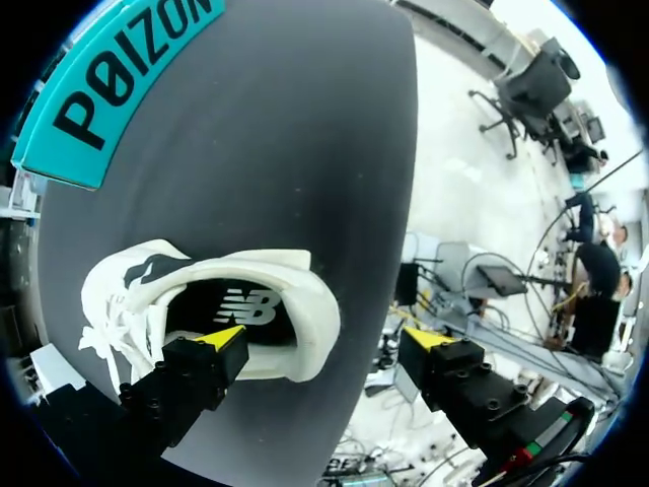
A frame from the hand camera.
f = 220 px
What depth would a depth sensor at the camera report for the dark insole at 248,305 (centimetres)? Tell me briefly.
16.0 centimeters, roughly.
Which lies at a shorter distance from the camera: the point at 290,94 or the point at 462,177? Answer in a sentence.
That's the point at 290,94.
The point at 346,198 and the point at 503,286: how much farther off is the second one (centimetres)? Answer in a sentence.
My estimate is 41.2 centimeters.
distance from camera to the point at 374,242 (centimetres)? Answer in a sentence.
The point at 374,242 sits about 21.6 centimeters away.
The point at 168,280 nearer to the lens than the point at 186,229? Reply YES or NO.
YES.
